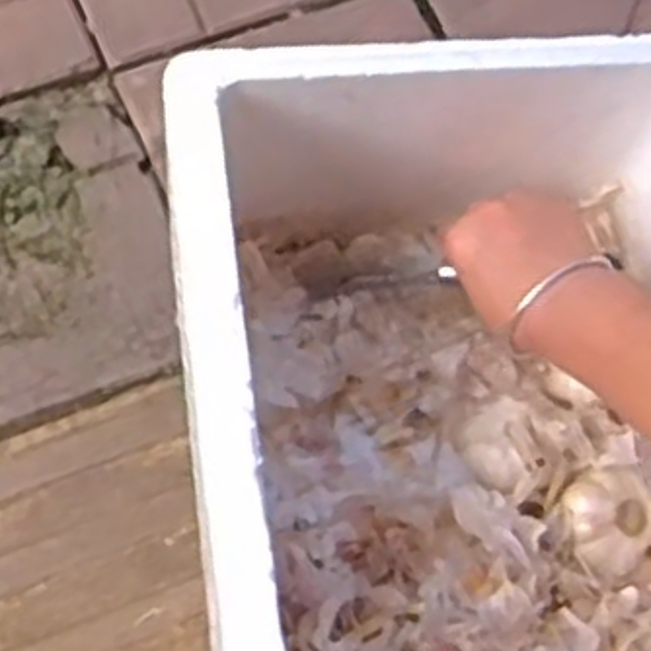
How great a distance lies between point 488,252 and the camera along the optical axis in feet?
2.031

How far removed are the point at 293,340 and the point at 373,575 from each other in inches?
5.85

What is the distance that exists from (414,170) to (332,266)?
0.252ft

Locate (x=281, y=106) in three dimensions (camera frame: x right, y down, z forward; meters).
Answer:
(-0.022, -0.108, 0.597)

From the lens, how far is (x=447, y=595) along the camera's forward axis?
1.905ft

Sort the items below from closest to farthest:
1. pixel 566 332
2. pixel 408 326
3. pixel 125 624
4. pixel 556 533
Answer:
1. pixel 566 332
2. pixel 556 533
3. pixel 408 326
4. pixel 125 624

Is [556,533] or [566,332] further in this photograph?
[556,533]

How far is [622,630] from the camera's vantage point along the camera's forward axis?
0.585 metres

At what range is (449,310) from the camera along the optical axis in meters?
0.701

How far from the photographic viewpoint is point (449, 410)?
0.677 meters

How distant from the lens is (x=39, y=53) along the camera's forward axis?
1115 mm

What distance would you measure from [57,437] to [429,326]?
0.389 metres

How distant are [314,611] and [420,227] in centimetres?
24.9

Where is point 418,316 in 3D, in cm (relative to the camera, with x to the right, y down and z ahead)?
(5.5, -0.5, 70.0)

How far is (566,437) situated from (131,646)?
41.8 centimetres

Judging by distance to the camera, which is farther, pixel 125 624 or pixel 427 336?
pixel 125 624

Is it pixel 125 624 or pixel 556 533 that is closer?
pixel 556 533

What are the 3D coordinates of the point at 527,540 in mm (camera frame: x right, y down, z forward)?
(105, 112, 603)

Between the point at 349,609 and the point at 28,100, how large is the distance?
0.687 m

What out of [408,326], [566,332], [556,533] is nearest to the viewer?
[566,332]

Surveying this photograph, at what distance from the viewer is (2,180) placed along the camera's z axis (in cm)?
105.8

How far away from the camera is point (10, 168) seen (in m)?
1.064

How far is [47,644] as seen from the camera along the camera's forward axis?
884 millimetres
